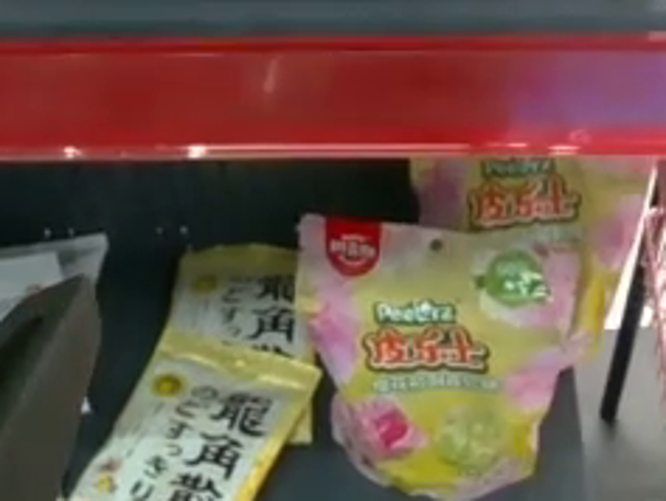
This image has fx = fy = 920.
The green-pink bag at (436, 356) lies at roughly 0.579 m from the camera.
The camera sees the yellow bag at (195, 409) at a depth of 0.687 m.
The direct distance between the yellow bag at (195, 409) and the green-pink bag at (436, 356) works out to 0.206 m.
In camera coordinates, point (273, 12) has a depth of 0.309 m.
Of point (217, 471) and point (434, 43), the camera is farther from point (217, 471).
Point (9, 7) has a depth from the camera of 0.321 m.
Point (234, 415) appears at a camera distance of 0.681 m.
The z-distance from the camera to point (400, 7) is 0.305 m.
